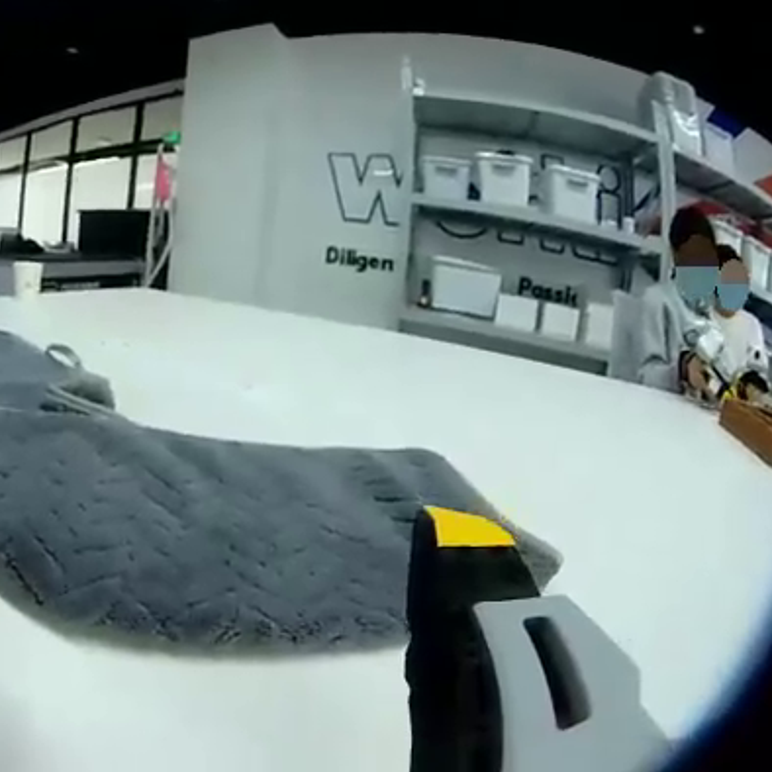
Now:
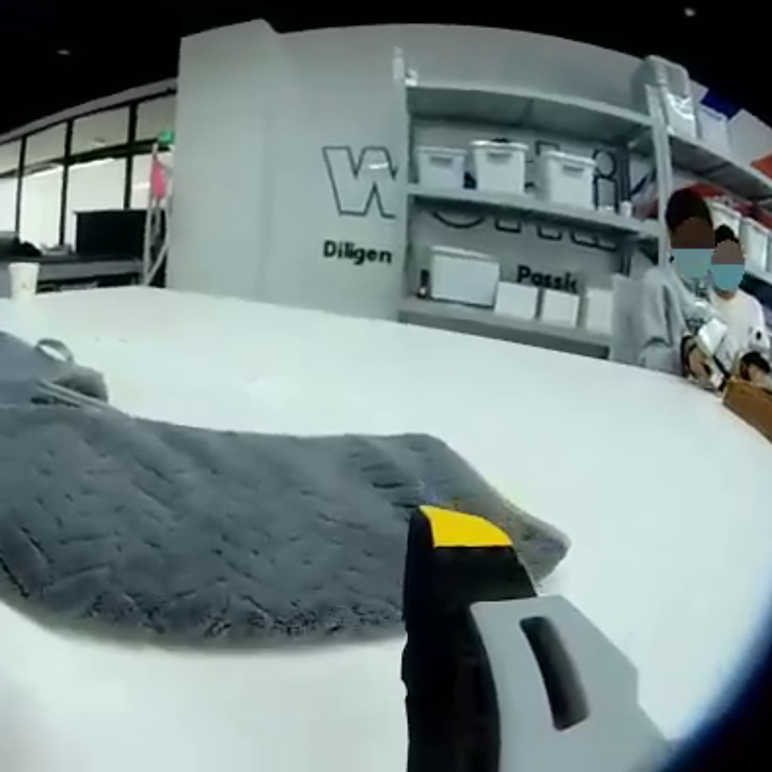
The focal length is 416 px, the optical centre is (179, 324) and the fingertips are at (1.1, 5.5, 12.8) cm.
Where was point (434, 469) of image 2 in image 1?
[432, 484]
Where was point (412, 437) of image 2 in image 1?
[412, 452]
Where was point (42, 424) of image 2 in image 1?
[52, 432]
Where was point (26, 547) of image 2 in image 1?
[40, 556]
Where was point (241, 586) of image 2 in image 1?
[250, 597]
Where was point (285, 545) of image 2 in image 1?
[290, 557]
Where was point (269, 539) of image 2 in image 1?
[275, 550]
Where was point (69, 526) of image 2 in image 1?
[83, 535]
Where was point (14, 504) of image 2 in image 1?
[28, 513]
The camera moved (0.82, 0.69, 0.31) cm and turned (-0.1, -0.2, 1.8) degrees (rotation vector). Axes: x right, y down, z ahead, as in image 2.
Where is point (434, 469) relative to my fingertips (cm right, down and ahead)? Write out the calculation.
Same point in image 1: (432, 484)
Lens distortion: too large to triangulate
Depth by eye ≈ 21.8 cm
Right of the camera ≈ 16.2 cm
Down from the camera ≈ 9.3 cm
Offset = (right, down, depth) - fingertips = (16.2, 9.3, 21.8) - (1.1, 5.5, 12.8) = (15.1, 3.8, 9.0) cm
Would closing now pinch that exact spot? no
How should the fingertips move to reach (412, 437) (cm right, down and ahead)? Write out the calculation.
Same point in image 1: (412, 452)
Lens distortion: too large to triangulate
Depth by eye ≈ 26.3 cm
Right of the camera ≈ 17.0 cm
Down from the camera ≈ 8.3 cm
Offset = (right, down, depth) - fingertips = (17.0, 8.3, 26.3) - (1.1, 5.5, 12.8) = (15.9, 2.8, 13.5) cm
Would closing now pinch that exact spot? no
